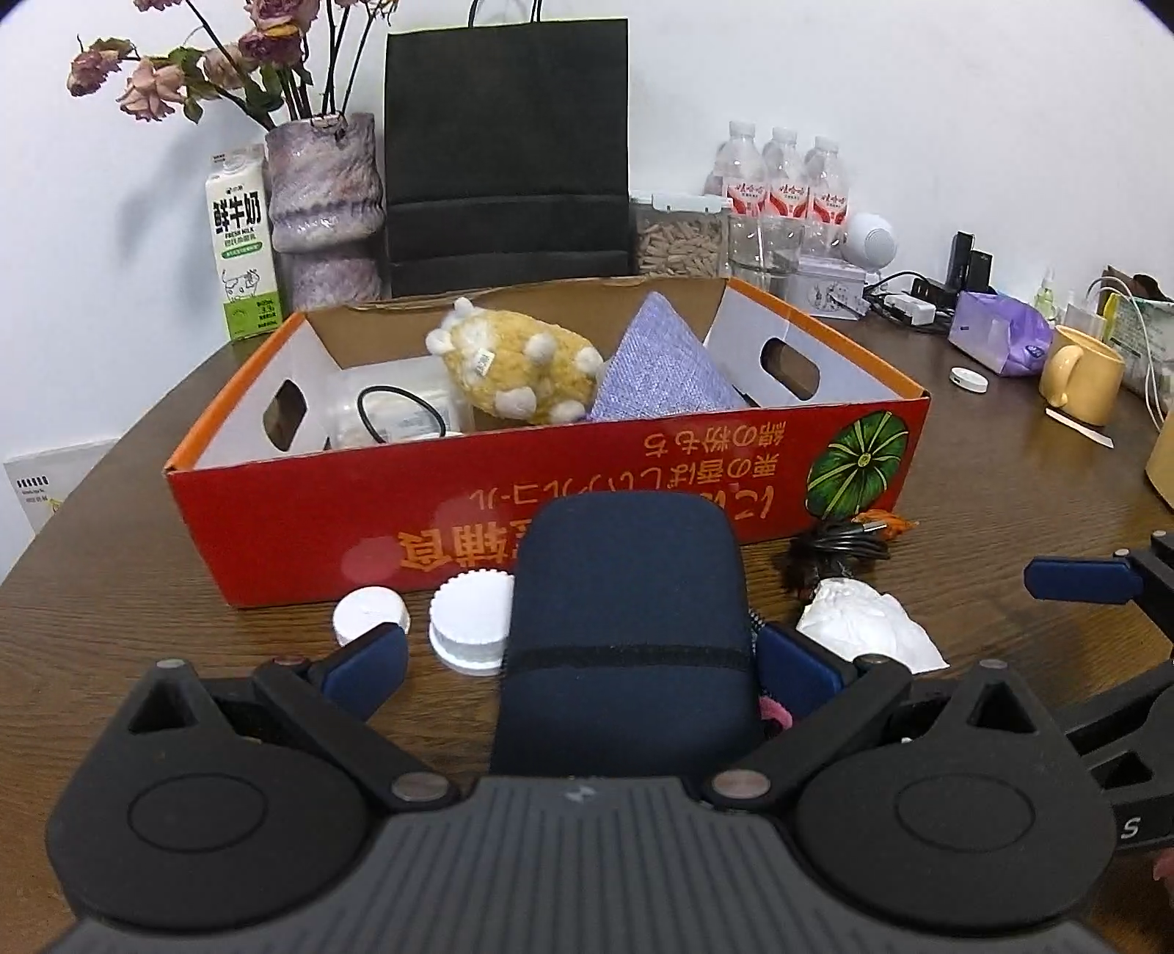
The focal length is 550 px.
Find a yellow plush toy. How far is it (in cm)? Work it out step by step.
Location: (519, 365)
Edge pixels: (494, 415), (528, 315)
Size in pixels = √((528 − 494)² + (415 − 315)²) = 106 px
Physical size ≈ 5.4 cm
Depth = focal length × physical size ÷ size in pixels = 550 × 5.4 ÷ 106 = 28.0 cm
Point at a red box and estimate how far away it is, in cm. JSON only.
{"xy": [299, 525], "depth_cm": 18.4}
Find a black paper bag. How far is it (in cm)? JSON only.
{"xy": [507, 124], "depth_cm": 46.6}
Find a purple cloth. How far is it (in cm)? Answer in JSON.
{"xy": [662, 372], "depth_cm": 27.6}
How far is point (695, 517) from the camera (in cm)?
17.8
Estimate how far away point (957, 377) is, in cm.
42.8
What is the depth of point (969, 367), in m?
0.483
